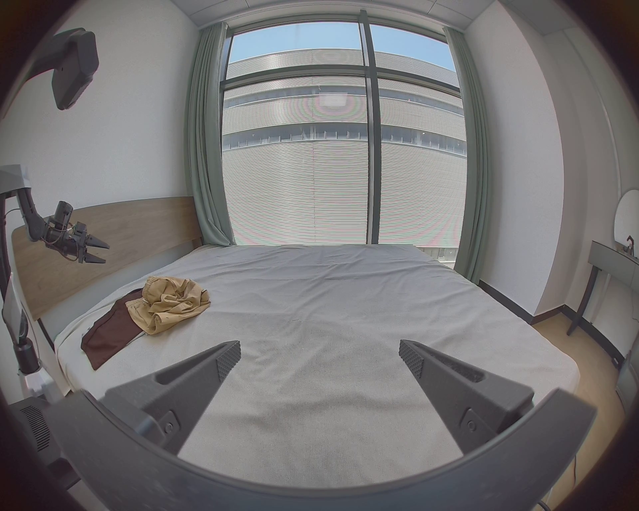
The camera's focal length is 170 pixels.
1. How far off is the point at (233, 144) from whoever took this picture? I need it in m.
Around 1.30 metres.
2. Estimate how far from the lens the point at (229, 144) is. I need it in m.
Around 1.30 metres.
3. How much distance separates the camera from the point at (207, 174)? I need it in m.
Around 1.26 metres.
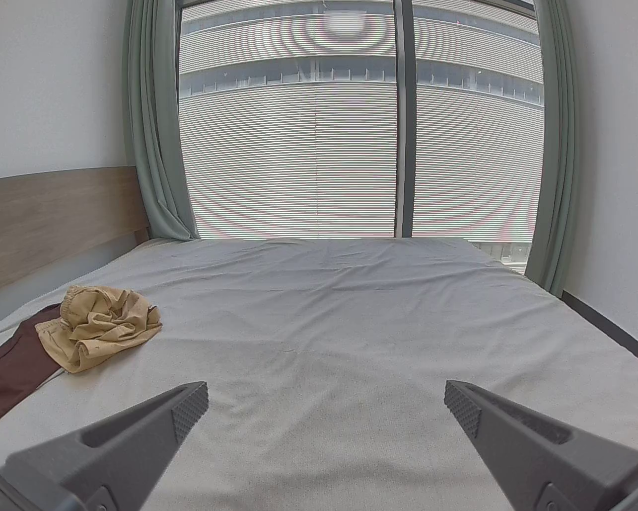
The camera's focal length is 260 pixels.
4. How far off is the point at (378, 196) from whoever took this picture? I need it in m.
Around 1.53 metres.
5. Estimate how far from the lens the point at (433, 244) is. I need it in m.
Around 1.29 metres.
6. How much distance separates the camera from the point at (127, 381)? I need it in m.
Around 0.42 metres.
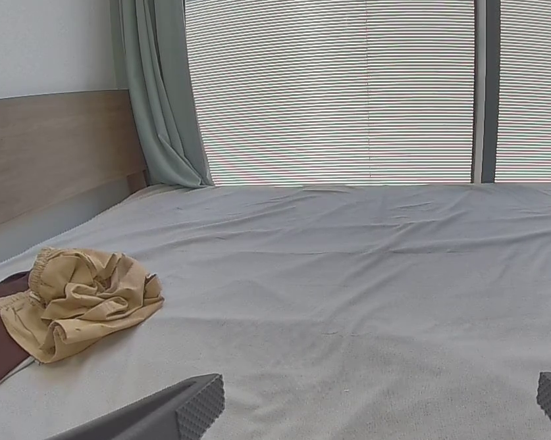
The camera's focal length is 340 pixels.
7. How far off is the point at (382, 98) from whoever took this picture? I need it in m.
Around 1.40 metres.
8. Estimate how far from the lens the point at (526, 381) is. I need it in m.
Around 0.34 metres.
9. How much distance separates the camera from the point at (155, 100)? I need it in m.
Around 1.50 metres.
